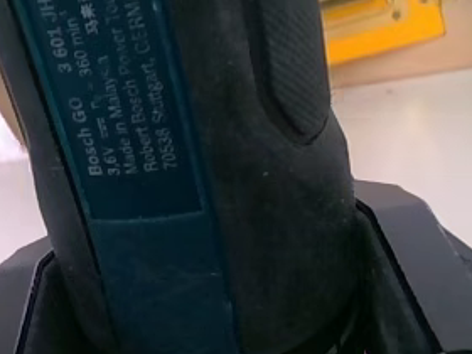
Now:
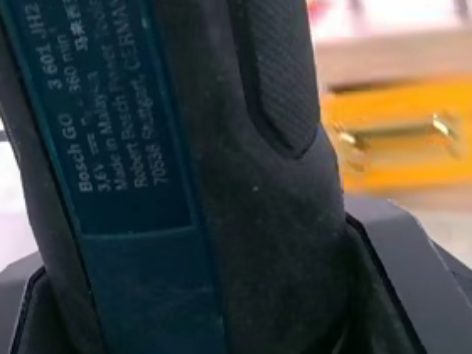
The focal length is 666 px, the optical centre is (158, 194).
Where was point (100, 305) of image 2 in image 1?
on the gripper
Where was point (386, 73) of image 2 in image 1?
out of view
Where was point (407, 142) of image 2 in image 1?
[348, 11]
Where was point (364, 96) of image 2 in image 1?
out of view
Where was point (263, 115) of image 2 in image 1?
on the gripper
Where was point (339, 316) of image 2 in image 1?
on the gripper
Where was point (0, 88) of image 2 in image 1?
on the gripper
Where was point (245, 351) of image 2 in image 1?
on the gripper
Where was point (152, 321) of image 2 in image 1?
on the gripper
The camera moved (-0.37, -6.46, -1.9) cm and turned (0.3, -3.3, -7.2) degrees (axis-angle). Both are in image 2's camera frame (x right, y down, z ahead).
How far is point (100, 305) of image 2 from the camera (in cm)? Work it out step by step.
Same point in image 1: it moves with the camera, so can't triangulate
Depth by eye ≈ 7.0 cm
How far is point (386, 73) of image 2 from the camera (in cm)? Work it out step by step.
Same point in image 1: out of view, so can't triangulate
Depth by eye ≈ 43.4 cm
